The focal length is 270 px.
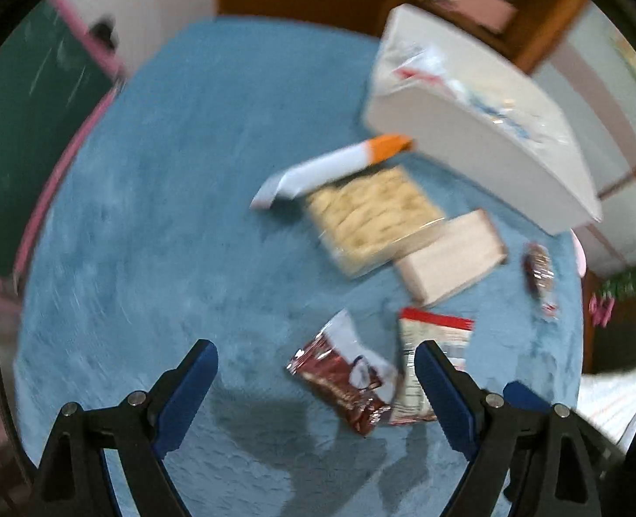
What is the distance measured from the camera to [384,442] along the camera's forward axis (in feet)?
0.60

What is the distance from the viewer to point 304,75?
0.29 metres

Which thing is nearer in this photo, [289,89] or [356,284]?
[356,284]

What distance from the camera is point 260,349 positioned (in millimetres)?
191

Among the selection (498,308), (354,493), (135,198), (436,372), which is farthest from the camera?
(498,308)

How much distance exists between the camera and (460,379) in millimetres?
78

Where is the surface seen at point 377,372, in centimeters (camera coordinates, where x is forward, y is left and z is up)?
(18.6, -4.5, -8.5)

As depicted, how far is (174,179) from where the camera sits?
0.22m

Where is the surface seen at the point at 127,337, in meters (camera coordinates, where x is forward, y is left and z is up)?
(0.171, 0.154, -0.063)

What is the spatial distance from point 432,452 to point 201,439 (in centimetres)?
20.2

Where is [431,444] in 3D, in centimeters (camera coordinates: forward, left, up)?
(18.7, -10.5, -16.8)

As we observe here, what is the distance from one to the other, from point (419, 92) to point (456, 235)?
0.14m

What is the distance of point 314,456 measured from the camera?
17.1 centimetres

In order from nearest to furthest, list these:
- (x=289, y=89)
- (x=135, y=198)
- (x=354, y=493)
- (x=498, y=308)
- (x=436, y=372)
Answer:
(x=436, y=372) < (x=354, y=493) < (x=135, y=198) < (x=498, y=308) < (x=289, y=89)

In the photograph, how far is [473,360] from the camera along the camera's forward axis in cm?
21.6

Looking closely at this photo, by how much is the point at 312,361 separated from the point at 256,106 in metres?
0.26

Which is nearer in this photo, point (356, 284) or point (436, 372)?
point (436, 372)

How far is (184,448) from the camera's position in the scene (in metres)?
0.15

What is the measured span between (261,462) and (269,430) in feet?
0.10

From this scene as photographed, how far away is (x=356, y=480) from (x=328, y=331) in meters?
0.14

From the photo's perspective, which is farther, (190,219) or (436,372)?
(190,219)

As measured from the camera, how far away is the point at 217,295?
197 millimetres

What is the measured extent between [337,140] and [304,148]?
0.04m
